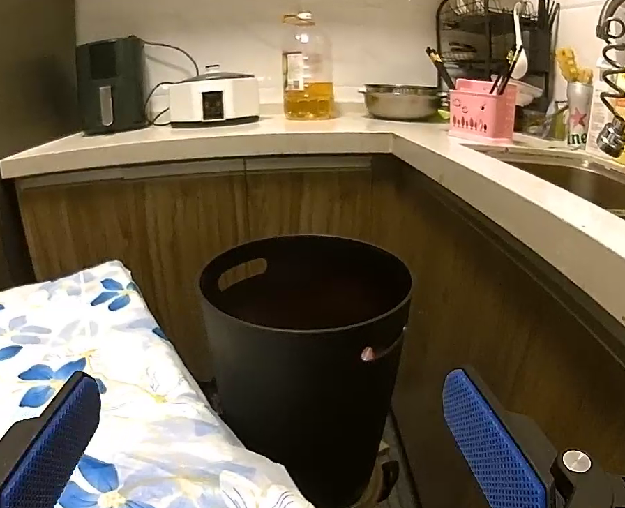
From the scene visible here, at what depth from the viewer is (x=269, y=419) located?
1.279 feet

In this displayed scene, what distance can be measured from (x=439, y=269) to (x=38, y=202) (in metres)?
0.959

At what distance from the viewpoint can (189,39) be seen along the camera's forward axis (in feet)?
4.257

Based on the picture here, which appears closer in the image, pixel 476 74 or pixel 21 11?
pixel 21 11

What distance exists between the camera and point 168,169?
934 millimetres

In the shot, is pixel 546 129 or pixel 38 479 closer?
pixel 38 479

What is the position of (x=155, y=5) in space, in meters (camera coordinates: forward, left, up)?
(1.237, 0.533, 0.880)

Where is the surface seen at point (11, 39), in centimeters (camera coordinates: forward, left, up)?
(83.1, 80.4, 59.6)

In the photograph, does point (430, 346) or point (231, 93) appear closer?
point (430, 346)

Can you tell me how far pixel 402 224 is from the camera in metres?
0.985

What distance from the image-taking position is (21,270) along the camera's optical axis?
3.136 ft

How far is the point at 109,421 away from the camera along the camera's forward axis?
323 millimetres

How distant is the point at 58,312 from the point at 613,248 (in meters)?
0.644

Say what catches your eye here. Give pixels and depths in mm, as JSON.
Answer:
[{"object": "black trash bin", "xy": [305, 342], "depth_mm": 343}, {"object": "L-shaped counter", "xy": [590, 245], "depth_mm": 305}, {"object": "oil bottle", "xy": [309, 70], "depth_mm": 1190}]

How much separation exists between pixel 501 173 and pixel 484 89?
1.305ft

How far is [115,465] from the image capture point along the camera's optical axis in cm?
27.8

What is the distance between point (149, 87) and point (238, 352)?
127.2 cm

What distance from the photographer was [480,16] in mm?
1085
